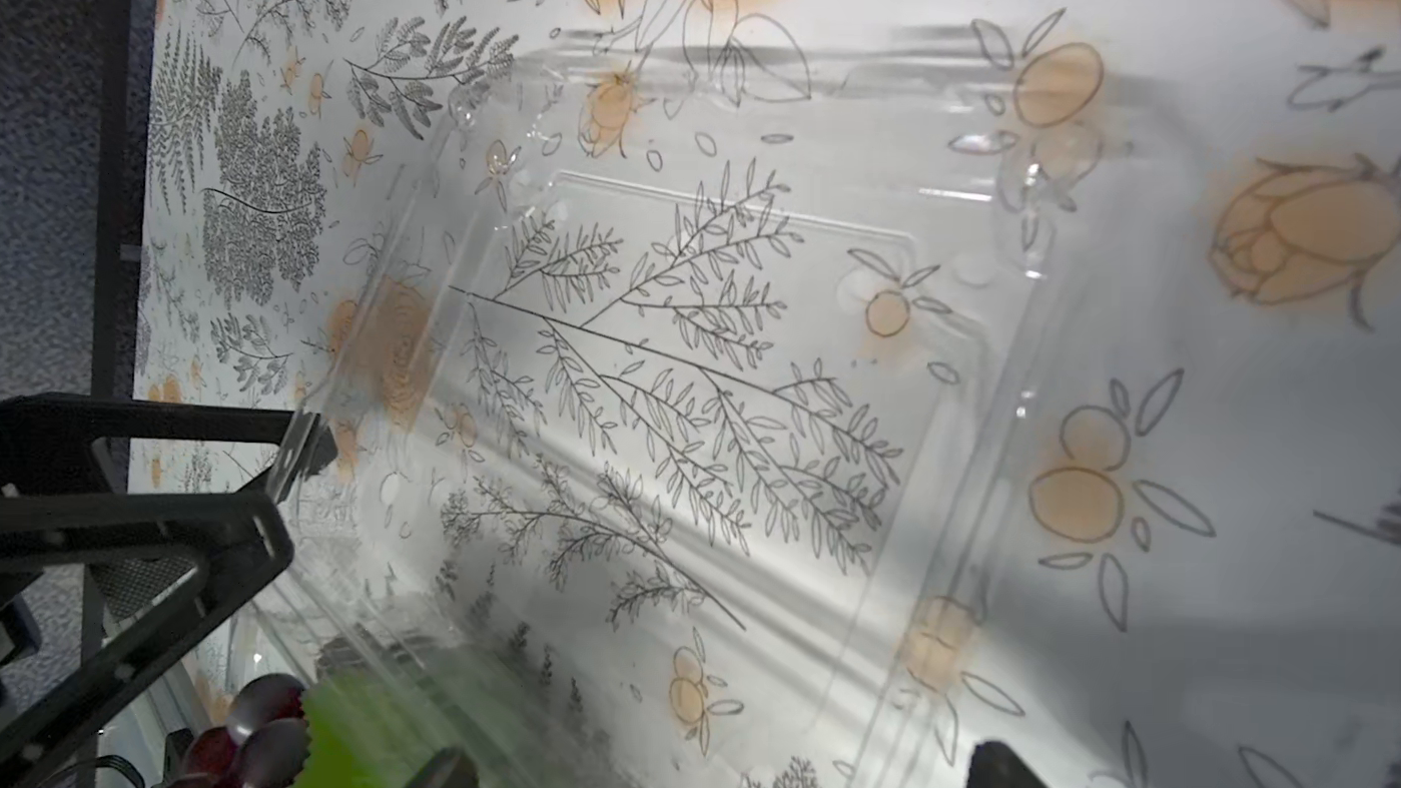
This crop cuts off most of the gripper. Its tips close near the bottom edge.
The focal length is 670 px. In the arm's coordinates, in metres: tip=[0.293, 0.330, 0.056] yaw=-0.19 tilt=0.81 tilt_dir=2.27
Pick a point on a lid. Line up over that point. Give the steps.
Lid: at (730, 376)
Spot straight below the gripper: (859, 685)
Offset right in the image ≈ -0.031 m
Offset up in the image ≈ 0.056 m
Image right, in the arm's axes = (cos(yaw), sin(yaw)) = (cos(-0.19), sin(-0.19)) = (0.982, -0.189)
Image up, in the arm's axes = (-sin(yaw), cos(yaw)) = (0.189, 0.982)
Move = offset right × image right + offset up × image up = -0.031 × (0.982, -0.189) + 0.056 × (0.189, 0.982) = (-0.020, 0.061) m
Target = tip + move = (0.293, 0.330) + (-0.020, 0.061) = (0.273, 0.391) m
Distance to move = √((-0.020)² + 0.061²) = 0.064 m
Already lined up (within 0.02 m)? 0.064 ≥ 0.02, so no
